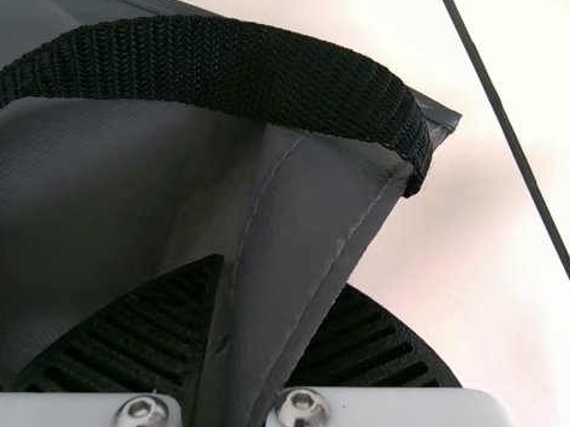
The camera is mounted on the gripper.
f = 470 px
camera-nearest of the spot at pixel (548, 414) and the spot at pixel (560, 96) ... the spot at pixel (548, 414)
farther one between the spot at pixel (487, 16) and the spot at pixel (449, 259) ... the spot at pixel (487, 16)
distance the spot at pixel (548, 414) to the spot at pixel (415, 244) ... 21.1 cm
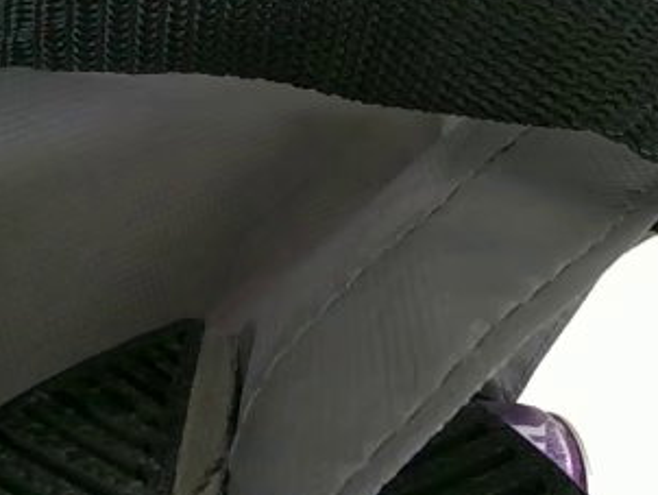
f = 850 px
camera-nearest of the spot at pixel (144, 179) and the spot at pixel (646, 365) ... the spot at pixel (144, 179)
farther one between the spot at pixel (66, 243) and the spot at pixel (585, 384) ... the spot at pixel (585, 384)
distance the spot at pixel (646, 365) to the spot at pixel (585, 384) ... 4.4 cm
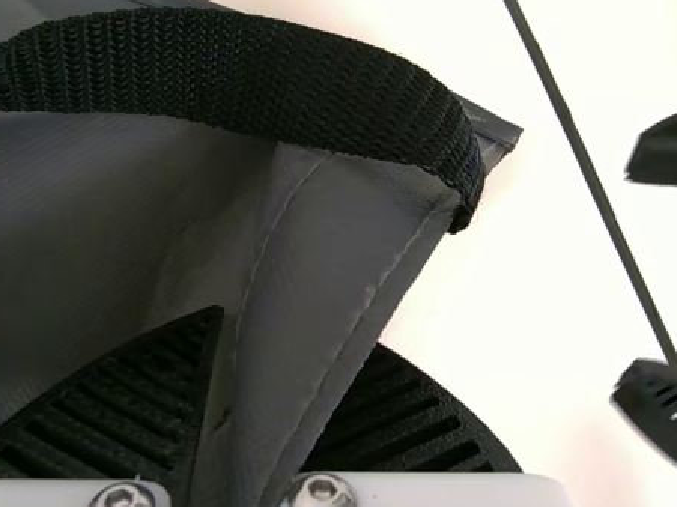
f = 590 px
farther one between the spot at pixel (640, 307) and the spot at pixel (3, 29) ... the spot at pixel (640, 307)
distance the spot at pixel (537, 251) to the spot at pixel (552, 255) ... 1.6 cm
